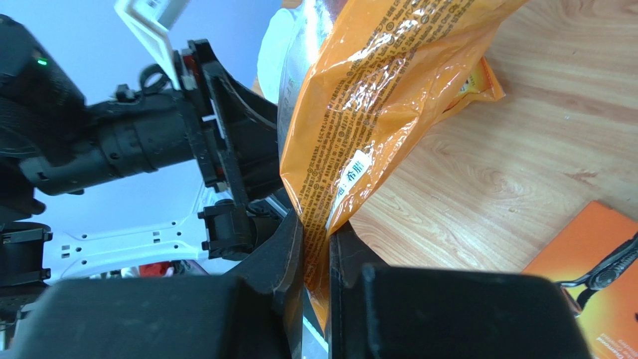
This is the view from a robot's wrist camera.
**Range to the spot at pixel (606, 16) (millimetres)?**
It's roughly 303 mm from the lens.

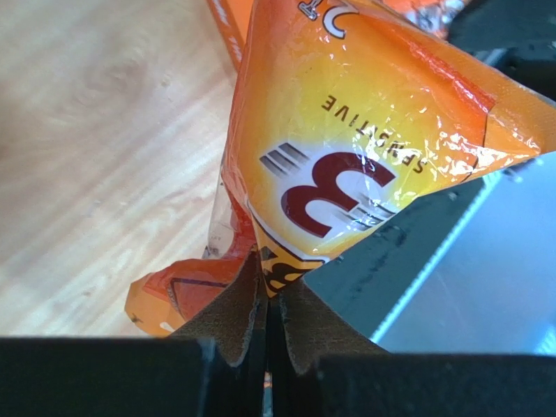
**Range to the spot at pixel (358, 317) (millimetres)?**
It's roughly 415 mm from the lens.

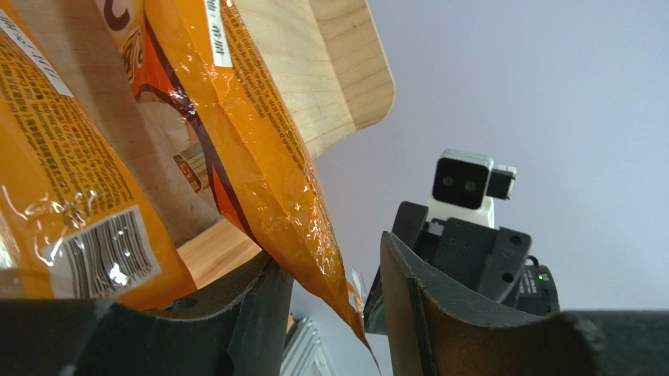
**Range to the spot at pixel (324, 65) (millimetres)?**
It's roughly 327 mm from the lens.

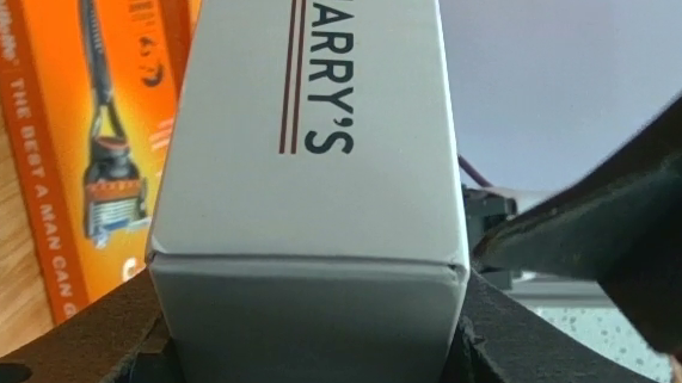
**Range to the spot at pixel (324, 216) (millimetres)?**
It's roughly 83 mm from the lens.

